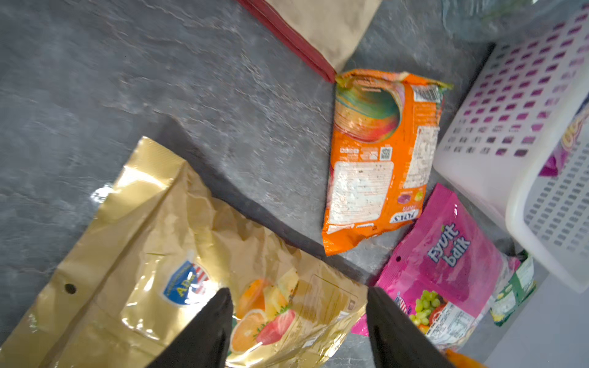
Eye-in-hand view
Tell me whether the jaws would still fall short of the large gold bag at column 159, row 254 once pushed 7 centimeters along their axis. Answer: no
